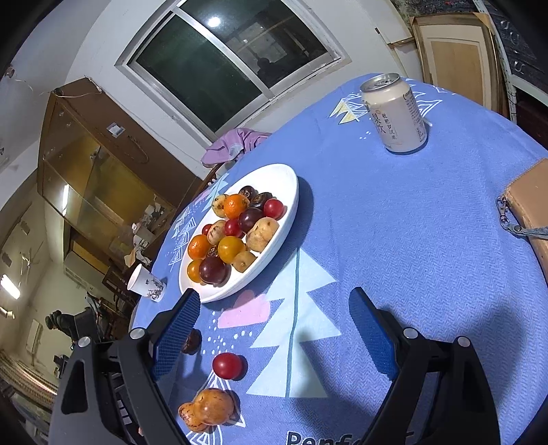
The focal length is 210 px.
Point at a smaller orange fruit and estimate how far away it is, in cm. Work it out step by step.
Location: (236, 203)
Edge pixels: (225, 214), (243, 196)
Span in pixels = sqrt((243 - 225)^2 + (214 - 196)^2) = 25 px
Real span: about 4.1 cm
Distance from the camera = focal length * real span / span in pixels = 210 * 4.1 / 25 = 34.4 cm
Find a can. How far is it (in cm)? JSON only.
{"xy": [387, 96], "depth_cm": 16.4}
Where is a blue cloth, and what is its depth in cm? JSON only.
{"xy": [410, 229], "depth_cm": 16.1}
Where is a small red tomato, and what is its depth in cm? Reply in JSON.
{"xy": [273, 209], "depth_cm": 27.9}
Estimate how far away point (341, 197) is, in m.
0.25
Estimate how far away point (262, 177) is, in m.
0.37
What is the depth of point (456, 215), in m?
0.13
